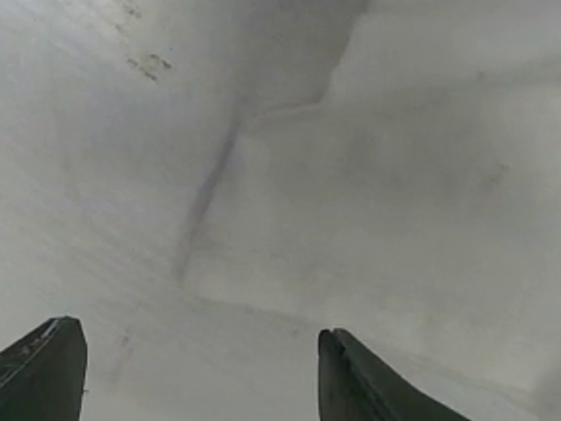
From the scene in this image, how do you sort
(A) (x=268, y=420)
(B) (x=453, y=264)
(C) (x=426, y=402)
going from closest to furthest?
(C) (x=426, y=402) → (B) (x=453, y=264) → (A) (x=268, y=420)

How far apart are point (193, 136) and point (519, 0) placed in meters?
0.078

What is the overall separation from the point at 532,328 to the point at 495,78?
0.237 feet

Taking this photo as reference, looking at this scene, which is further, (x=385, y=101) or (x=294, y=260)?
(x=294, y=260)

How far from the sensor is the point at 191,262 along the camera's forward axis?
0.668 ft

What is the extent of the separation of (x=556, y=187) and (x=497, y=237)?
1.8cm

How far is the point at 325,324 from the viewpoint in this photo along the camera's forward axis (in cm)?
21.2

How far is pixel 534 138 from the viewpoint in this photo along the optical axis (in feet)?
0.594

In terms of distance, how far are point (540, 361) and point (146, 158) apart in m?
0.121

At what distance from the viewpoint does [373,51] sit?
0.173 meters

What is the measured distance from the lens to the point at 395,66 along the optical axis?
0.572ft

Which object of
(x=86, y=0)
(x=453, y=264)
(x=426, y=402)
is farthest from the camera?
(x=453, y=264)

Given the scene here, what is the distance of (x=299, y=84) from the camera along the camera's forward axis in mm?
178

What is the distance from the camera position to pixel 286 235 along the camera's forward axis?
0.198 meters

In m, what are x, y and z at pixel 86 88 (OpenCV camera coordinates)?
(-0.047, -0.029, 0.180)

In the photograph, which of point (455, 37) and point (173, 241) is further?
point (173, 241)

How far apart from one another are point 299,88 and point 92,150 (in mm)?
54

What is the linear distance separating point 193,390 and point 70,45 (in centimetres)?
10.8

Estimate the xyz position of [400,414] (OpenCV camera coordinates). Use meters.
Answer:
(0.015, 0.026, 0.096)

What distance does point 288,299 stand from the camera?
0.683ft

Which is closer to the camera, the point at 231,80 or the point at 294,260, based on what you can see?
the point at 231,80

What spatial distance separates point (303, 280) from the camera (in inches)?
8.05

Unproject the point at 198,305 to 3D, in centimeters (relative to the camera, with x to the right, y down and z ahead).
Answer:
(-2.3, 2.7, 21.0)
